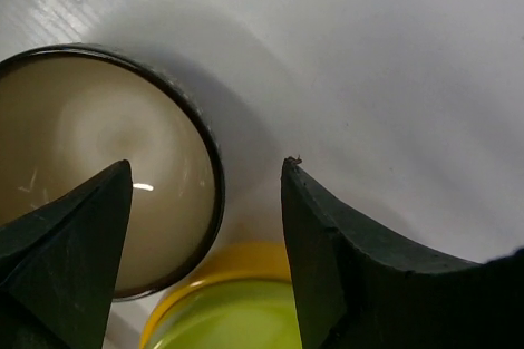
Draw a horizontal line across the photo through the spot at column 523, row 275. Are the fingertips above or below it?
above

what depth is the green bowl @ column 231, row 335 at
about 20.7 cm

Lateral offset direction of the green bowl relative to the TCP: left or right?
right

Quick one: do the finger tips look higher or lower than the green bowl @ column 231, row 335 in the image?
higher

